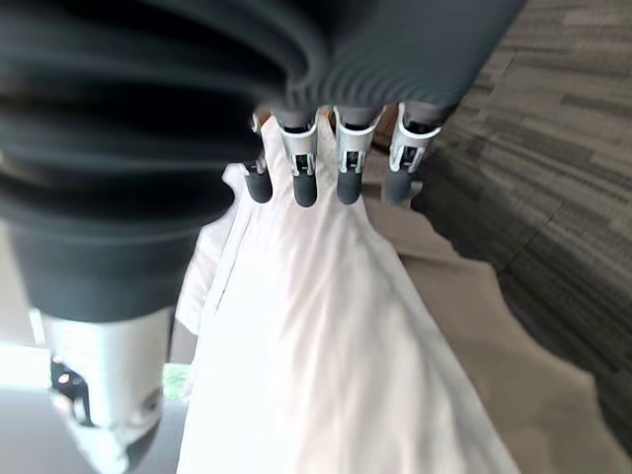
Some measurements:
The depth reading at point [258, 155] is 7 centimeters.
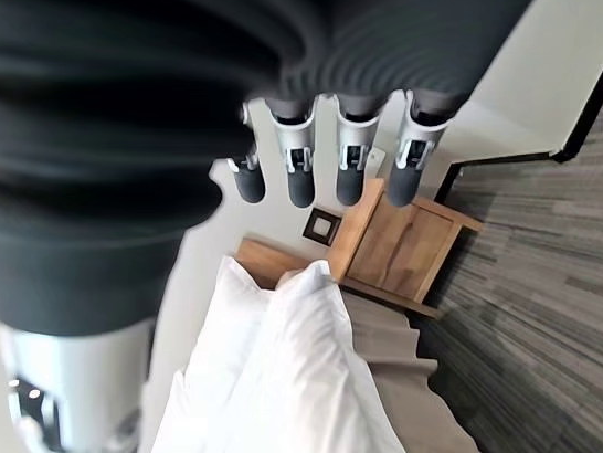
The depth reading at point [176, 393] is 124 centimeters.
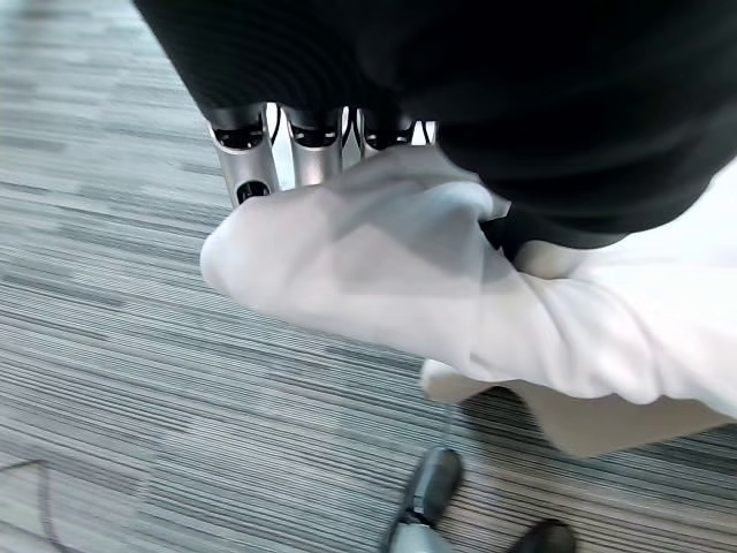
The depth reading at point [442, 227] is 10 centimeters.
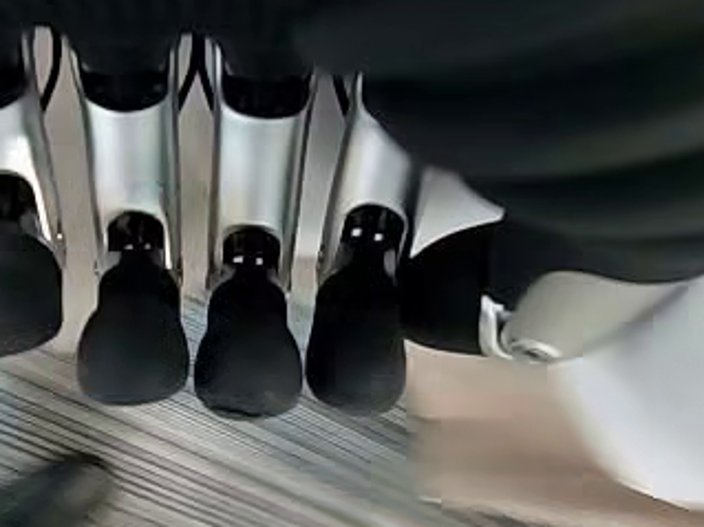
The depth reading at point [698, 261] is 9 centimeters.
